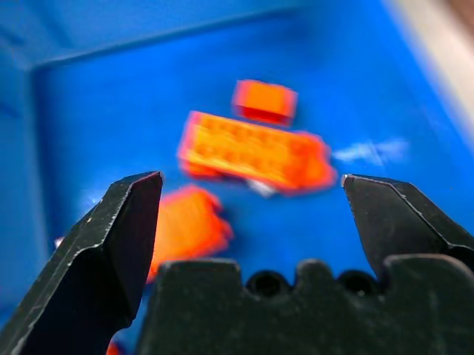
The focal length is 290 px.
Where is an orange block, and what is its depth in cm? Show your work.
Location: (261, 101)
Endpoints: (233, 96), (295, 108)
Apparent size = sqrt((295 - 233)^2 + (108 - 96)^2) = 63 px
Real size ≈ 4.2 cm
Depth = focal length * real size / apparent size = 290 * 4.2 / 63 = 19.3 cm
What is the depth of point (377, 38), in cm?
18.6
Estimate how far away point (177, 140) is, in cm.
18.5
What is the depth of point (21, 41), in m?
0.181
